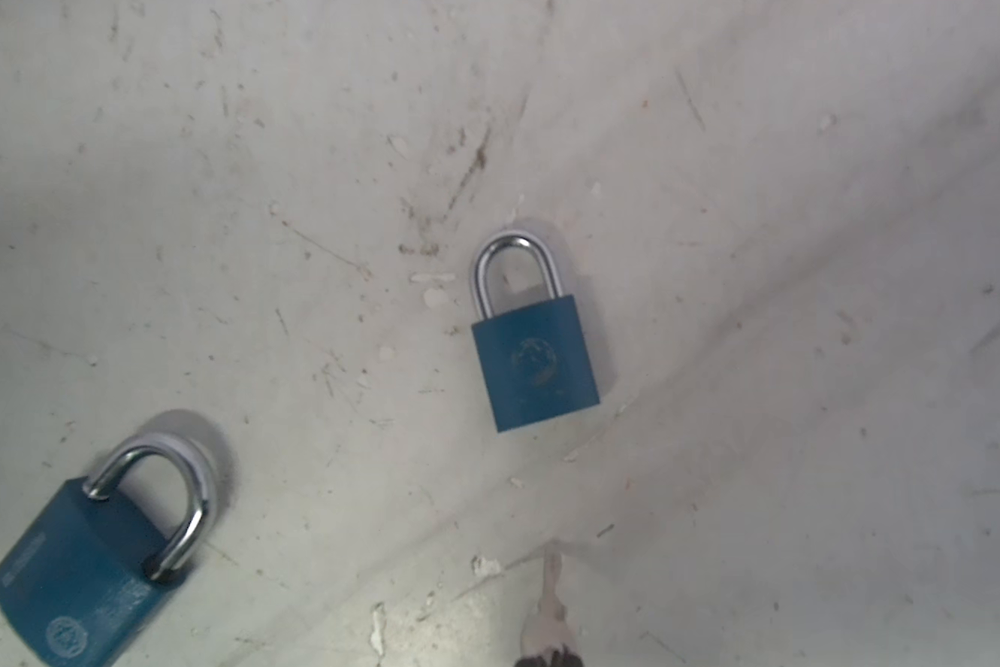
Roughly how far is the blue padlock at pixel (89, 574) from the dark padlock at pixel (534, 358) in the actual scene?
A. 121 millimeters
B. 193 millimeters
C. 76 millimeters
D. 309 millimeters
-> A
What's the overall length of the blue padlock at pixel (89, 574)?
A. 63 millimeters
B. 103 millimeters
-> A
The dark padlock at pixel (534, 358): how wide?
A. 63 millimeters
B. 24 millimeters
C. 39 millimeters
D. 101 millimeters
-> B
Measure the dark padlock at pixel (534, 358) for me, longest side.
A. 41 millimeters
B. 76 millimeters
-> A
